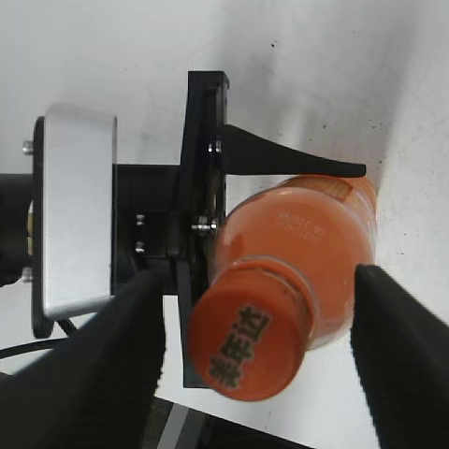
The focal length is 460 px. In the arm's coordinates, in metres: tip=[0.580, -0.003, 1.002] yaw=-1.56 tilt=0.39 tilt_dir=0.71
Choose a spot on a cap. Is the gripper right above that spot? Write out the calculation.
Cap: at (251, 341)
Going straight down, the gripper lands at: (259, 303)
Gap right in the image ≈ 0.003 m
Gap up in the image ≈ -0.002 m
Image right, in the arm's axes = (cos(yaw), sin(yaw)) = (cos(-1.56), sin(-1.56)) = (0.011, -1.000)
Image up, in the arm's axes = (-sin(yaw), cos(yaw)) = (1.000, 0.011)
Move = gap right * image right + gap up * image up = 0.003 * (0.011, -1.000) + (-0.002) * (1.000, 0.011) = (-0.002, -0.003) m
Target = tip + move = (0.580, -0.003) + (-0.002, -0.003) = (0.578, -0.006) m
Length of the move = sqrt((-0.002)^2 + (-0.003)^2) = 0.004 m
Lined up (within 0.02 m)? 0.004 < 0.02, so yes
